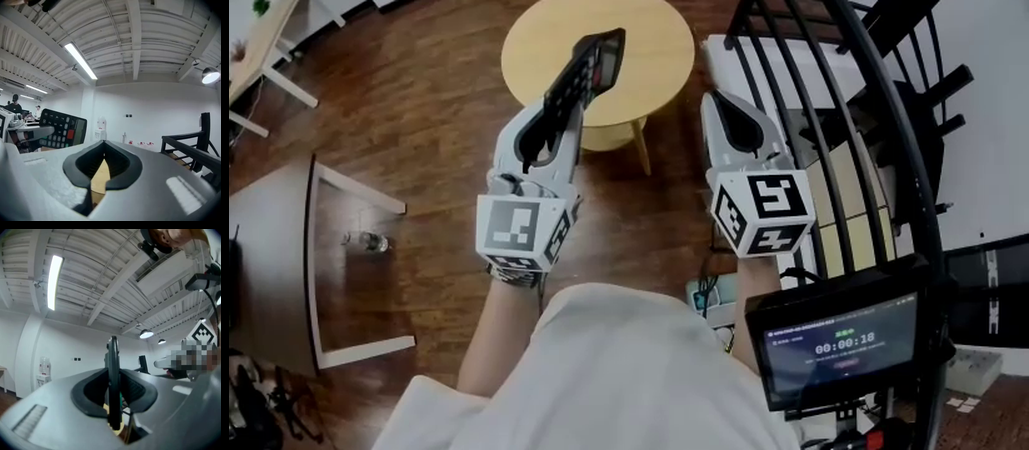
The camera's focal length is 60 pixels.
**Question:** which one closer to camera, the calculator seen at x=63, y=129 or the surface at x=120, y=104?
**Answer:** the calculator seen at x=63, y=129

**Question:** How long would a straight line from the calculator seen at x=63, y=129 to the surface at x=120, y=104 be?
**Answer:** ~7.1 feet

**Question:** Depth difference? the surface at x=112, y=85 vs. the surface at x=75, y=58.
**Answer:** ~4.7 feet

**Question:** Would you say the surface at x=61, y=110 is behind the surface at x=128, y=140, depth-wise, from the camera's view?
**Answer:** yep

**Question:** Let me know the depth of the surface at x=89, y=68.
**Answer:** ~4.1 feet

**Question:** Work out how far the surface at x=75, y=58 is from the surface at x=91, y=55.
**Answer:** ~2.3 feet

